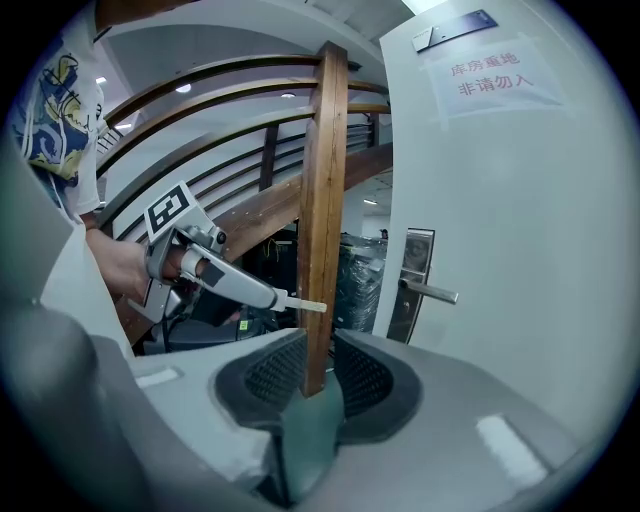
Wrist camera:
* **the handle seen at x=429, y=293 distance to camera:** 25 cm
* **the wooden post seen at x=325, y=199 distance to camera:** 61 cm
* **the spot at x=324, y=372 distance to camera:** 83 cm
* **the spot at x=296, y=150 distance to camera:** 177 cm
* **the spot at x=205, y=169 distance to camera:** 126 cm
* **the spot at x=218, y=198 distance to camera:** 145 cm
